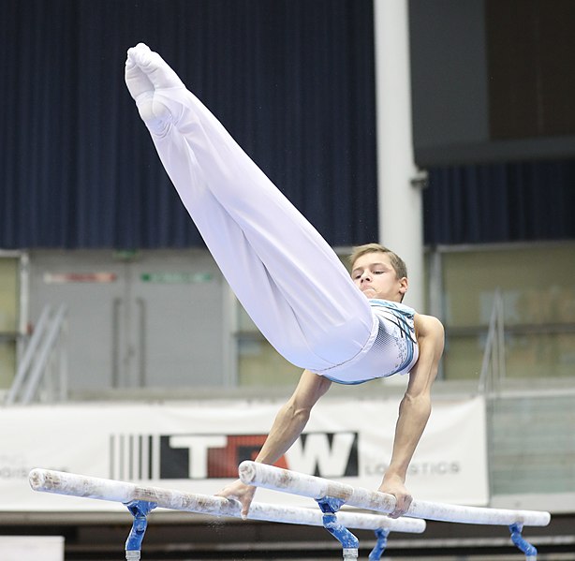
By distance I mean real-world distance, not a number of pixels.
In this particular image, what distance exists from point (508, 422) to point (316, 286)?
900 cm

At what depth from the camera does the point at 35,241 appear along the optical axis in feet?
87.4

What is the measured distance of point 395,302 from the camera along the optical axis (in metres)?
9.61

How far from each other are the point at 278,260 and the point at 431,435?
8707 mm

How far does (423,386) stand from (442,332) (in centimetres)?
37

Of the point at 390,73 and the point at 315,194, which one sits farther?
the point at 315,194

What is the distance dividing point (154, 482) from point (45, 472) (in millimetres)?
10104

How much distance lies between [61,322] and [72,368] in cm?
595

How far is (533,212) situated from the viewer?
26.3 m

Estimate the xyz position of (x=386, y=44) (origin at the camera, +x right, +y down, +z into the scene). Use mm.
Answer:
(995, -2377, 21172)

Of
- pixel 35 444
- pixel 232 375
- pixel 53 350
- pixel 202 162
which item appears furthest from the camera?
pixel 232 375

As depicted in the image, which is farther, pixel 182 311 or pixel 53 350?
pixel 182 311

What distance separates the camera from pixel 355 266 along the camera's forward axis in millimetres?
9734

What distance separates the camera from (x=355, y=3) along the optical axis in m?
27.6

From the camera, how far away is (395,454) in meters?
8.80

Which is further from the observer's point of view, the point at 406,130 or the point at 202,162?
the point at 406,130

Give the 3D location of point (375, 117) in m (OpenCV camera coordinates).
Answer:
(1.14, -2.11, 27.19)

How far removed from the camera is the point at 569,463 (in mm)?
16984

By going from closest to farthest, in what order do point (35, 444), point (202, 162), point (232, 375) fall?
point (202, 162) → point (35, 444) → point (232, 375)

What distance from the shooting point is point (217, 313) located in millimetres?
26969

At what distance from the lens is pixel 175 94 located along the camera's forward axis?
311 inches

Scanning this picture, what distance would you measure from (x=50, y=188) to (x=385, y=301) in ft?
58.9

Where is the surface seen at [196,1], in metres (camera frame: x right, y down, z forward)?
(-1.21, -3.68, 27.75)
